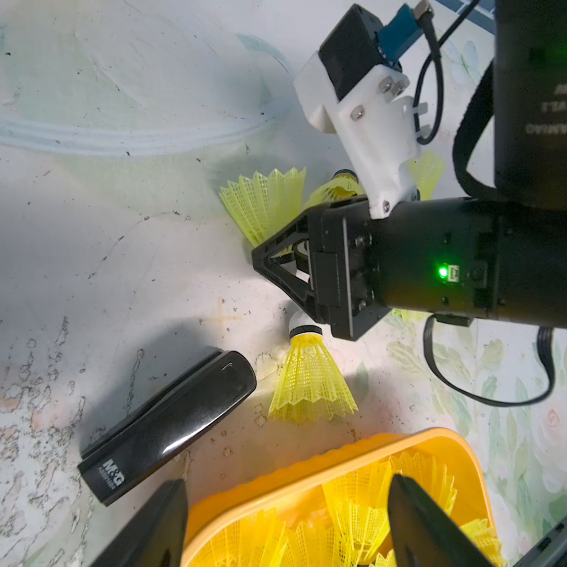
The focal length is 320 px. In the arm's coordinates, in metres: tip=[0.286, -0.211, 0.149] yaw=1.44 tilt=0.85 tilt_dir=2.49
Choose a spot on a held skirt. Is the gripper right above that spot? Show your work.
Held skirt: pixel (265, 207)
Going straight down, the gripper lands at: (203, 437)
Offset right in the image ≈ 0.041 m
Offset up in the image ≈ 0.149 m
Image right, in the arm's axes = (cos(yaw), sin(yaw)) = (cos(1.44), sin(1.44)) = (0.130, 0.991)
Image up, in the arm's axes = (-sin(yaw), cos(yaw)) = (-0.991, 0.130)
Move = offset right × image right + offset up × image up = 0.041 × (0.130, 0.991) + 0.149 × (-0.991, 0.130) = (-0.142, 0.060) m
New position = tip + move = (0.286, -0.211) + (-0.142, 0.060) = (0.144, -0.151) m
Distance to move = √((-0.142)² + 0.060²) = 0.154 m
Lined up (within 0.02 m)? 0.154 ≥ 0.02, so no
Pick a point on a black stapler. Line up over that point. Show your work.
Black stapler: pixel (168, 422)
Going straight down, the gripper lands at: (203, 437)
Offset right in the image ≈ -0.018 m
Offset up in the image ≈ 0.008 m
Image right, in the arm's axes = (cos(yaw), sin(yaw)) = (cos(1.44), sin(1.44)) = (0.130, 0.991)
Image up, in the arm's axes = (-sin(yaw), cos(yaw)) = (-0.991, 0.130)
Move = offset right × image right + offset up × image up = -0.018 × (0.130, 0.991) + 0.008 × (-0.991, 0.130) = (-0.010, -0.017) m
New position = tip + move = (0.286, -0.211) + (-0.010, -0.017) = (0.276, -0.228) m
Distance to move = √((-0.010)² + (-0.017)²) = 0.01972 m
Lined up before the move (within 0.02 m)? 0.01972 < 0.02, so yes
